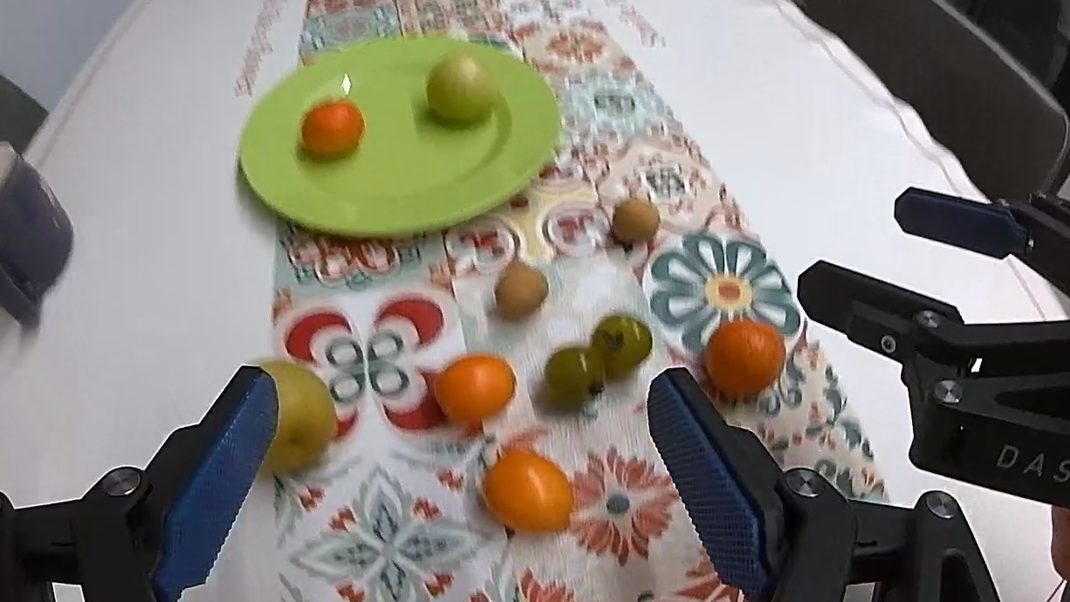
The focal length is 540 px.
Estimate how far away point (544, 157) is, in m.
0.323
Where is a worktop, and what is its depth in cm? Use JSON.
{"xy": [773, 92], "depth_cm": 41.1}
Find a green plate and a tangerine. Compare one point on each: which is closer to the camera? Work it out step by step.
Green plate: at (380, 195), depth ~ 32.7 cm
Tangerine: at (527, 491), depth ~ 18.6 cm
Compare the depths: 18.6 < 32.7
Closer: tangerine
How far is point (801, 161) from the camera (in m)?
0.349
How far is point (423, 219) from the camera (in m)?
0.294
